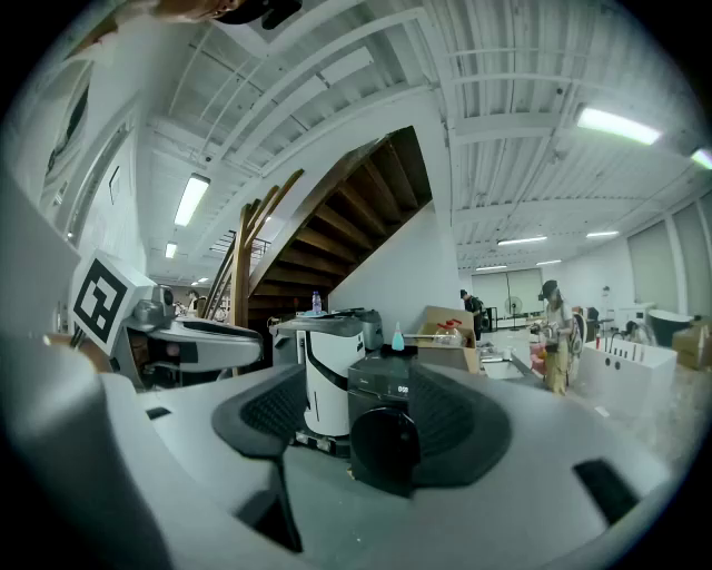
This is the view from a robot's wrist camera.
[request] From where the camera sits, does the spot at pixel (350, 256) lie nearer than the spot at pixel (307, 314)? Reply YES or NO.
[reply] NO
[request] From where the camera sits, does the spot at pixel (383, 143) lie nearer than the spot at pixel (207, 218)? Reply YES or NO.
[reply] YES
[request] Is the spot at pixel (443, 216) more distant from the camera than 4.1 meters? Reply YES or NO.
[reply] NO
[request] How far would I have to move to get from the spot at pixel (307, 314) to the spot at pixel (207, 218) in a straight line?
[reply] I get 2.43 meters.
[request] How far is the spot at pixel (217, 209) from where the picture was taken?
[reply] 1.96 meters, roughly.
[request] Find the depth of the spot at pixel (227, 295).
[reply] I'd estimate 1.97 meters.
